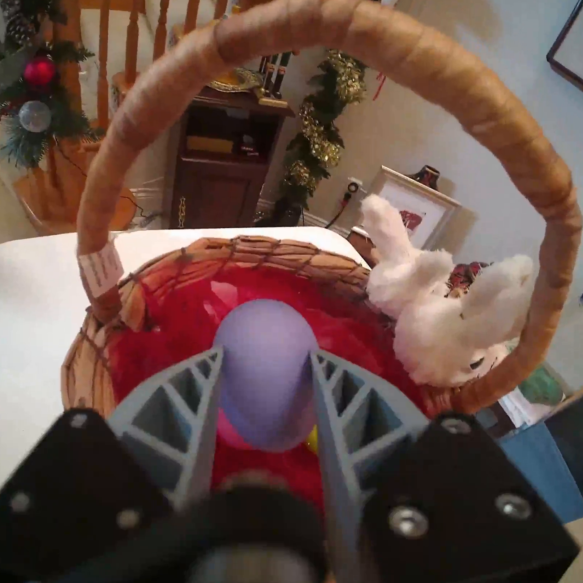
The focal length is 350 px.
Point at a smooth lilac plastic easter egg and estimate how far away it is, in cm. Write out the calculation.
Location: (264, 375)
Opposite edges: (260, 450), (267, 299)
Size in pixels = sqrt((267 - 260)^2 + (450 - 299)^2) = 151 px
Actual size ≈ 5.3 cm
Depth = focal length * actual size / size in pixels = 350 * 5.3 / 151 = 12.3 cm
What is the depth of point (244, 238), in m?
0.257
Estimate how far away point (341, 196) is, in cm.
147.4
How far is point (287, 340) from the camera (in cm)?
12.1
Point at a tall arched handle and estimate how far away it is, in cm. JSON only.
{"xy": [385, 35], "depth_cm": 7.4}
